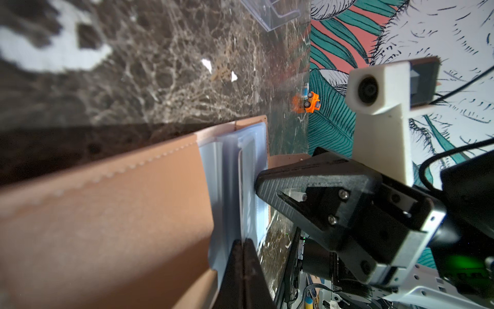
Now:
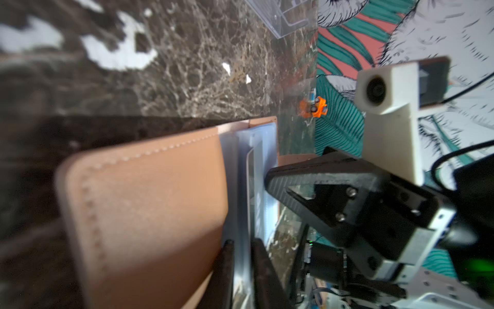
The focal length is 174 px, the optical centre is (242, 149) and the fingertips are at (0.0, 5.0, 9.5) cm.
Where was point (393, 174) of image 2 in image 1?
[384, 175]
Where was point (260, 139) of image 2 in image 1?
[248, 141]
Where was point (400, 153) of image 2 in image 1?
[391, 154]
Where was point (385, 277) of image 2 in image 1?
[378, 281]
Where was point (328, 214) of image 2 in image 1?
[320, 217]
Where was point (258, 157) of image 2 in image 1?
[247, 159]
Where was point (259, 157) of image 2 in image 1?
[249, 159]
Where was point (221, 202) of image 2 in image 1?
[204, 214]
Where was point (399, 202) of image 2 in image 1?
[390, 203]
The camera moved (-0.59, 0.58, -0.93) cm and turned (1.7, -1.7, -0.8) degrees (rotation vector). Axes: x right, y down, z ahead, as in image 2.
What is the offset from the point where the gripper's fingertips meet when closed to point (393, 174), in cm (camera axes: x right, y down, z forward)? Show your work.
In image 1: (384, 175)
Lens distortion: small
Corrected for the turn = (384, 175) rotated by (-1.7, 1.7, 0.8) degrees = (393, 183)
Shift in y = 183 - 174 = 9 px, too small to triangulate
Depth ~ 13.5 cm
Right of the camera = (x - centre x) * depth / focal length = (393 - 242) * 13.5 / 174 = 11.7 cm
Down from the camera = (y - centre y) * depth / focal length = (174 - 149) * 13.5 / 174 = 1.9 cm
Offset = (right, down, depth) - fingertips = (11.7, 1.9, 13.5) - (0.0, 5.0, 9.5) = (11.7, -3.1, 4.0) cm
Is that point where the fingertips would close? no
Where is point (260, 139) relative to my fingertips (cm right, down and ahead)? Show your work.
In image 1: (248, 141)
Lens distortion: small
Corrected for the turn = (248, 141) rotated by (-1.7, 1.7, 0.8) degrees = (253, 146)
Shift in x = 253 - 260 = -7 px, too small to triangulate
Depth ~ 12.1 cm
Right of the camera = (x - centre x) * depth / focal length = (260 - 242) * 12.1 / 174 = 1.3 cm
Down from the camera = (y - centre y) * depth / focal length = (139 - 149) * 12.1 / 174 = -0.7 cm
Offset = (right, down, depth) - fingertips = (1.3, -0.7, 12.1) - (0.0, 5.0, 9.5) = (1.3, -5.7, 2.6) cm
Is that point where the fingertips would close? no
